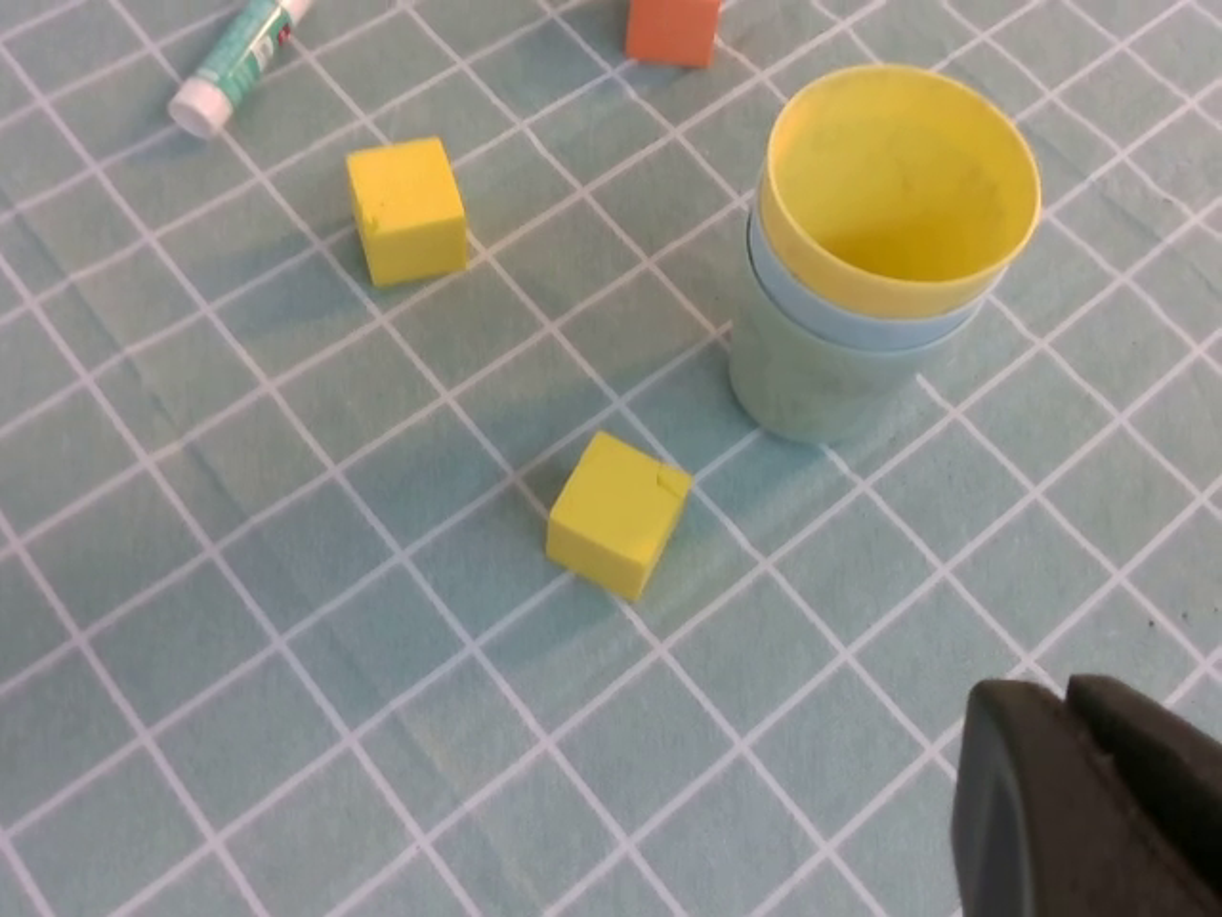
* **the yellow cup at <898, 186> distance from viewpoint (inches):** 14.4
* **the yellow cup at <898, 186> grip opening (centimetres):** 7.7
